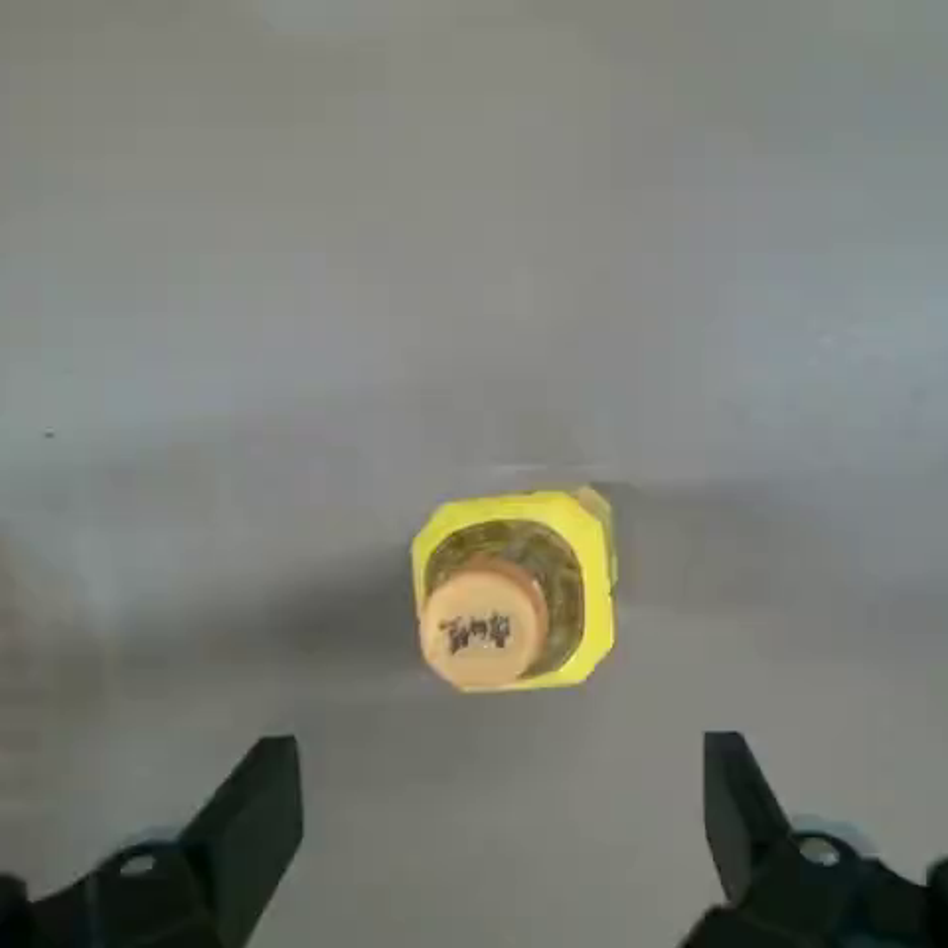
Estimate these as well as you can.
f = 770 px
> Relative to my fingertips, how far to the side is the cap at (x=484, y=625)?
left: 0.7cm
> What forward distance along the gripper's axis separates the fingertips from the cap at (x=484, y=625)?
3.0cm
